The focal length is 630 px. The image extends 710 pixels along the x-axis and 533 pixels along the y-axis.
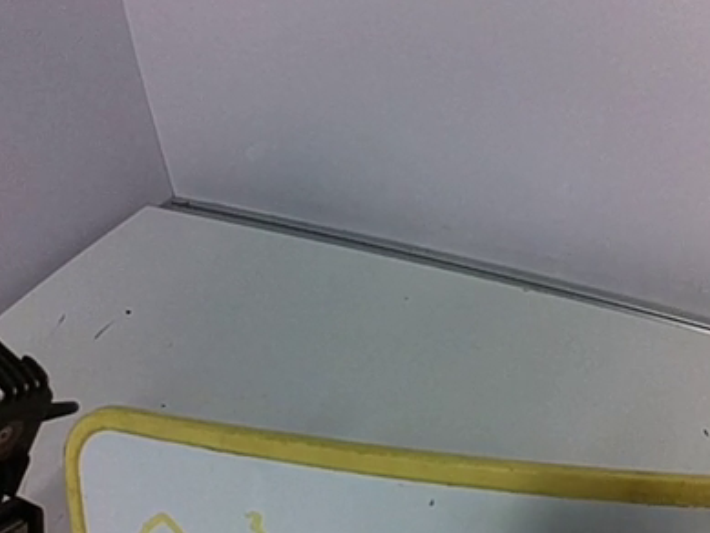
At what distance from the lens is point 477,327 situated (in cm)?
47.5

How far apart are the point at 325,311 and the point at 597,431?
0.242m

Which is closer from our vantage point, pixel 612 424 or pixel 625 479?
pixel 625 479

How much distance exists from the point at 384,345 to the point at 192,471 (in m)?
0.336

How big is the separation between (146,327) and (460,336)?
273 mm

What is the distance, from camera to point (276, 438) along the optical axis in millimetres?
136

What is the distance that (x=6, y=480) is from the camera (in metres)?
0.181

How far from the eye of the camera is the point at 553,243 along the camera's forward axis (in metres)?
0.518

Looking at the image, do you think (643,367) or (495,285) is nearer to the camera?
(643,367)

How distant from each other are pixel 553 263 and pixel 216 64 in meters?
0.398

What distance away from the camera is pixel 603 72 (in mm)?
416

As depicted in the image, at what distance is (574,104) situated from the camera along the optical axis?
1.455 feet

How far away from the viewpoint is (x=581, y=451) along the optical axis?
1.189 feet

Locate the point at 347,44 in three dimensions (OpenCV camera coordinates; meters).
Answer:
(-0.009, -0.195, 0.531)

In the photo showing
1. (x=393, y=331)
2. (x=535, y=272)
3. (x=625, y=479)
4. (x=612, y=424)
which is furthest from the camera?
(x=535, y=272)

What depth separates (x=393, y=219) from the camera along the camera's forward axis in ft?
2.007

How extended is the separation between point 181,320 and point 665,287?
41.4 cm

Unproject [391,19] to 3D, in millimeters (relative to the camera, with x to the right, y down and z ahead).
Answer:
(26, -205, 495)

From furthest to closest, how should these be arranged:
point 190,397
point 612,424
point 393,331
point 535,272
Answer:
1. point 535,272
2. point 393,331
3. point 190,397
4. point 612,424

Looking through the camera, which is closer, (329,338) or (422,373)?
(422,373)

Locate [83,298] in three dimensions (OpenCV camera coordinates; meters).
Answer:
(-0.273, 0.027, 0.592)

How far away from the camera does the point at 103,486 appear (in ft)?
0.505

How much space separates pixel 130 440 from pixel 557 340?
0.366 meters
